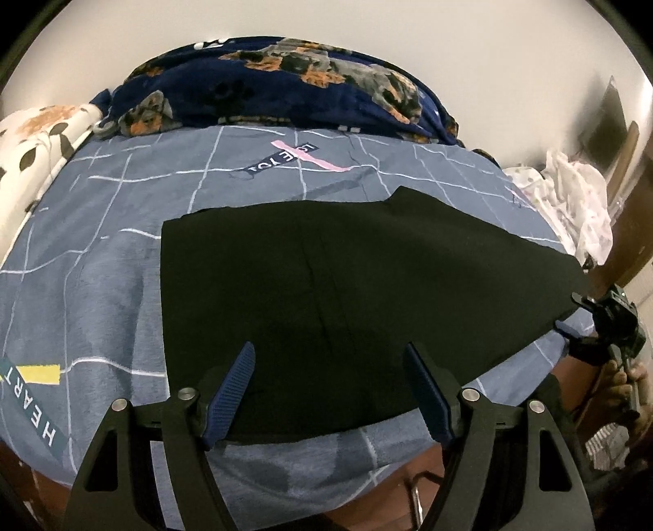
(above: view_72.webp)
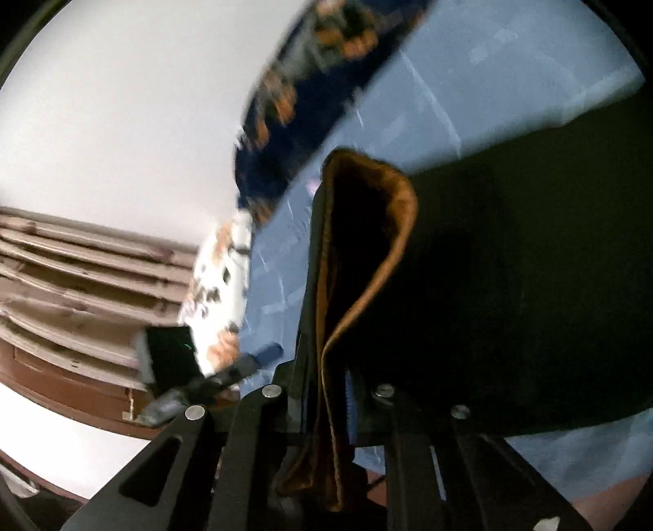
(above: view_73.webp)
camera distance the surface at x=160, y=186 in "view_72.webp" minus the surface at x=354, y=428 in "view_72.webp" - 92 millimetres
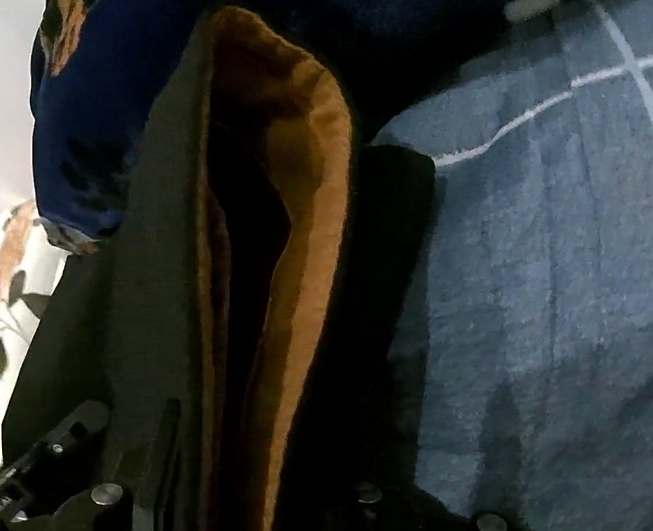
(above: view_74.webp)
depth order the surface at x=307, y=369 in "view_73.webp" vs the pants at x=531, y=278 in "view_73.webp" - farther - The pants at x=531, y=278 in "view_73.webp"
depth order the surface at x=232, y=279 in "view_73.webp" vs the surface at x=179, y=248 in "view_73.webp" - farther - The surface at x=179, y=248 in "view_73.webp"
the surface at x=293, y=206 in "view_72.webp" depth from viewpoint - 209 millimetres
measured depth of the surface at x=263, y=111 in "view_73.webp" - 420 millimetres
